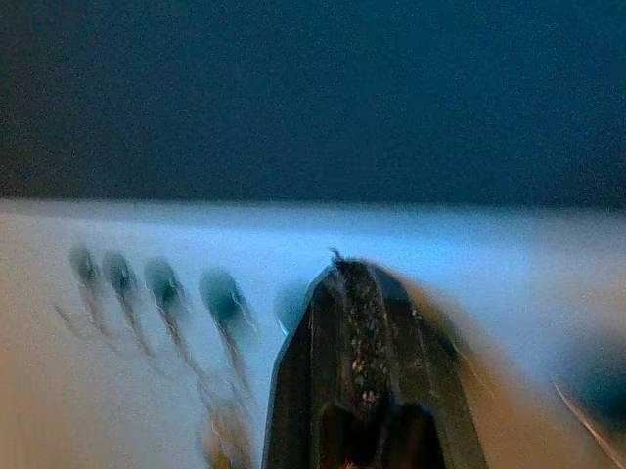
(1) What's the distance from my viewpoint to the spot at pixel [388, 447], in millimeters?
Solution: Roughly 68 mm.
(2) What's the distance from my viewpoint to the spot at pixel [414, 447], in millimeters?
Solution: Roughly 67 mm.
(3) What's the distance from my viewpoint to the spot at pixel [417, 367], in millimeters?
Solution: Roughly 73 mm.
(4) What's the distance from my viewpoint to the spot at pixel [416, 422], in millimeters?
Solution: Roughly 67 mm.
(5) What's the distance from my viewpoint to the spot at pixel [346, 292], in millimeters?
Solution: Roughly 87 mm.
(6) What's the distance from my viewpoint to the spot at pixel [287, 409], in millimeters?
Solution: Roughly 68 mm.
